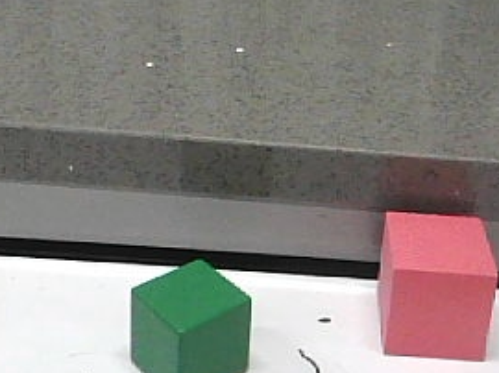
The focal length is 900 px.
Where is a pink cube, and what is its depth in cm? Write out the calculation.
Position in the image: (438, 270)
Endpoints: (433, 357), (442, 217)
Size in the image = sqrt((442 - 433)^2 + (357 - 217)^2) = 140 px
True size: about 8.1 cm
Distance = focal length * true size / size in the image = 900 * 8.1 / 140 = 52.1 cm
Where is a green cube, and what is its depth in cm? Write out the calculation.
Position in the image: (187, 316)
Endpoints: (132, 359), (249, 301)
Size in the image = sqrt((249 - 132)^2 + (359 - 301)^2) = 131 px
True size: about 7.5 cm
Distance = focal length * true size / size in the image = 900 * 7.5 / 131 = 51.5 cm
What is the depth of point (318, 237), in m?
0.589
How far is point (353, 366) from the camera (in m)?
0.518
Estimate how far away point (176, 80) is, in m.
0.639
